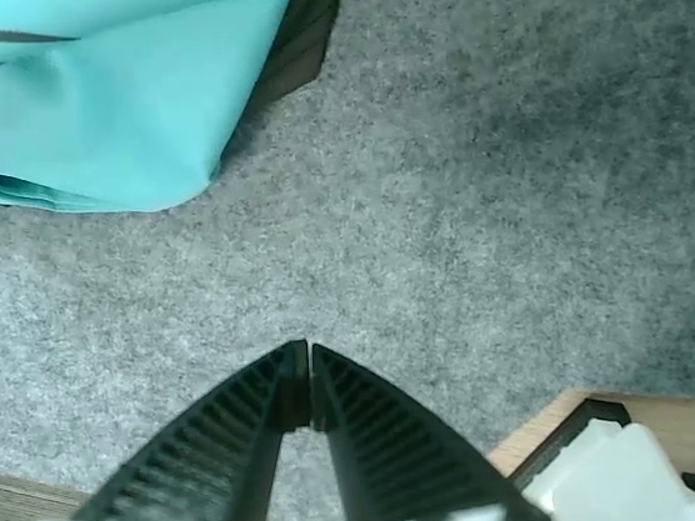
The spot at pixel x=259, y=352 is how far from the teal shirt at x=105, y=86?
Options: 111 mm | 55 mm | 28 mm | 223 mm
111 mm
If you stretched a string from the spot at pixel x=653, y=364 straight to the spot at pixel x=124, y=238, how long would it be?
Options: 100 mm | 50 mm | 198 mm
198 mm
Is the teal shirt at x=105, y=86 nearer to the camera than the spot at pixel x=139, y=369, or the other way round?
Options: the spot at pixel x=139, y=369 | the teal shirt at x=105, y=86
the teal shirt at x=105, y=86
Which is at a greater distance from the camera, the spot at pixel x=650, y=497 or the spot at pixel x=259, y=352?
Options: the spot at pixel x=259, y=352 | the spot at pixel x=650, y=497
the spot at pixel x=259, y=352
Tell me the distance between the camera and the spot at pixel x=653, y=364.
Options: 431 mm | 198 mm | 292 mm | 134 mm
198 mm
Compute the depth of the spot at pixel x=366, y=118 in camera coordinates.
Options: 370 mm | 194 mm
194 mm
What's farther from the viewpoint: the spot at pixel x=124, y=238 or the spot at pixel x=525, y=10?
Options: the spot at pixel x=525, y=10 | the spot at pixel x=124, y=238
the spot at pixel x=124, y=238
Compute the norm of the vector from the spot at pixel x=650, y=497 to the spot at pixel x=366, y=118.
Options: 288 mm | 137 mm | 199 mm | 95 mm
137 mm
